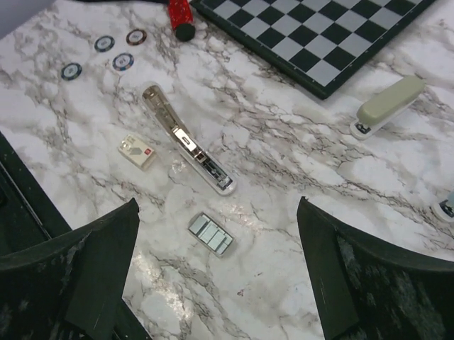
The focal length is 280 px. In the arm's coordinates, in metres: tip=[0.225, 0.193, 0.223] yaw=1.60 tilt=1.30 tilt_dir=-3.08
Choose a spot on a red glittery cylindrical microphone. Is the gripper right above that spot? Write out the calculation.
Red glittery cylindrical microphone: at (180, 14)
Going straight down, the gripper lands at: (246, 259)
Offset right in the picture ≈ -0.095 m
Offset up in the picture ≈ 0.400 m
Picture right, in the arm's axes = (cos(yaw), sin(yaw)) = (cos(1.60), sin(1.60)) = (-0.029, 1.000)
Picture up, in the arm's axes = (-sin(yaw), cos(yaw)) = (-1.000, -0.029)
Move = offset right · picture right + offset up · picture up = -0.095 · (-0.029, 1.000) + 0.400 · (-1.000, -0.029) = (-0.397, -0.107) m
Target = tip + move = (0.225, 0.193) + (-0.397, -0.107) = (-0.172, 0.086) m
Distance to move = √((-0.397)² + (-0.107)²) = 0.411 m
Lined up (within 0.02 m)? 0.411 ≥ 0.02, so no
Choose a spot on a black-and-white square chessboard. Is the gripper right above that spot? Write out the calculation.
Black-and-white square chessboard: at (319, 42)
Going straight down, the gripper lands at: (246, 259)
Offset right in the picture ≈ 0.126 m
Offset up in the picture ≈ 0.314 m
Picture right, in the arm's axes = (cos(yaw), sin(yaw)) = (cos(1.60), sin(1.60)) = (-0.029, 1.000)
Picture up, in the arm's axes = (-sin(yaw), cos(yaw)) = (-1.000, -0.029)
Move = offset right · picture right + offset up · picture up = 0.126 · (-0.029, 1.000) + 0.314 · (-1.000, -0.029) = (-0.318, 0.117) m
Target = tip + move = (0.225, 0.193) + (-0.318, 0.117) = (-0.093, 0.310) m
Distance to move = √((-0.318)² + 0.117²) = 0.339 m
Lined up (within 0.02 m)? 0.339 ≥ 0.02, so no
